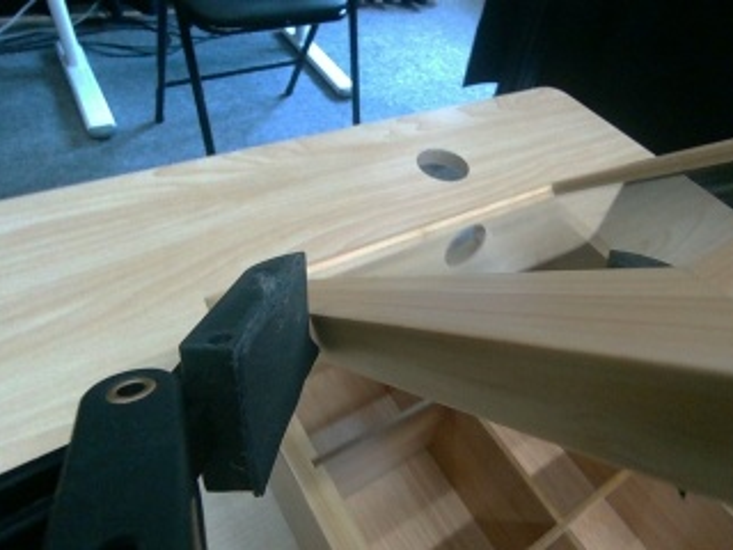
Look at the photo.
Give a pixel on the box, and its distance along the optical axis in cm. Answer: (429, 482), 25.9cm
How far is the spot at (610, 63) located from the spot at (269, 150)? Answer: 124.6cm
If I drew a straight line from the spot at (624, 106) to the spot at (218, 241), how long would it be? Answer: 133.2cm
